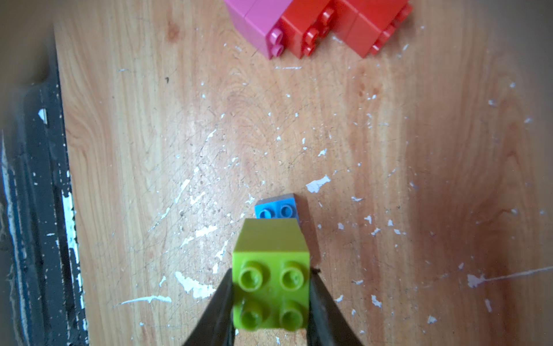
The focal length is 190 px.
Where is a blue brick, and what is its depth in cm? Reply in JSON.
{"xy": [276, 210], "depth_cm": 14.4}
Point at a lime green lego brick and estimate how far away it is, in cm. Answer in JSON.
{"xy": [271, 278], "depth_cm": 7.8}
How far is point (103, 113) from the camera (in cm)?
17.9
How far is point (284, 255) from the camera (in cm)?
7.7
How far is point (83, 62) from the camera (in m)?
0.18
